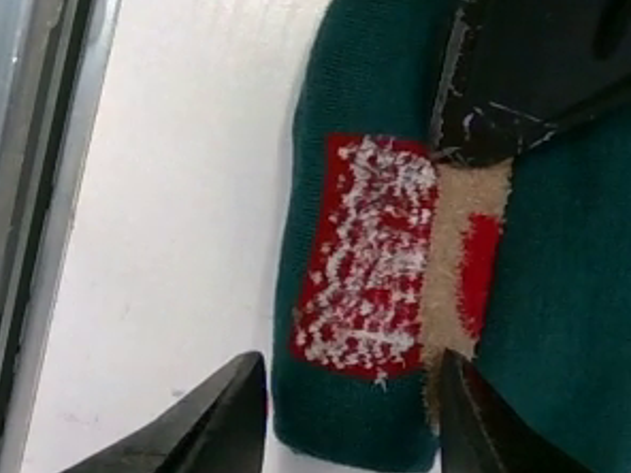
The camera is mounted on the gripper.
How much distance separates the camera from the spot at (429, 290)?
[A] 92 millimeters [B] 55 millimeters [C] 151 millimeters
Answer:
[C] 151 millimeters
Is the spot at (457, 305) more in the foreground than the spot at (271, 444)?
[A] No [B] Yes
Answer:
[B] Yes
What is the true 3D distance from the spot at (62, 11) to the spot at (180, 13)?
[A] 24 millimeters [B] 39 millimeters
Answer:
[A] 24 millimeters
